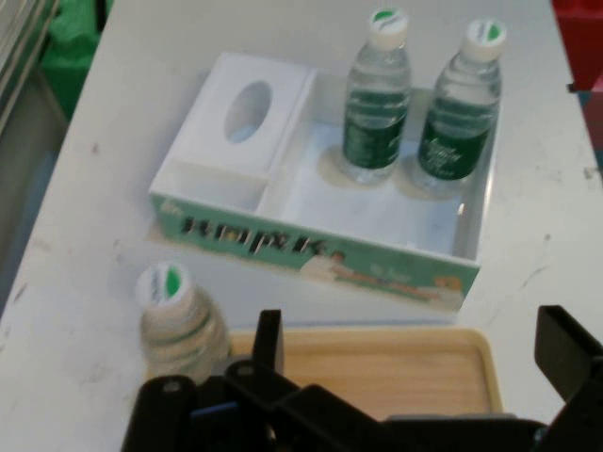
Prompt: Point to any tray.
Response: (395, 363)

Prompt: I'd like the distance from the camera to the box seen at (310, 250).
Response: 20.6 inches

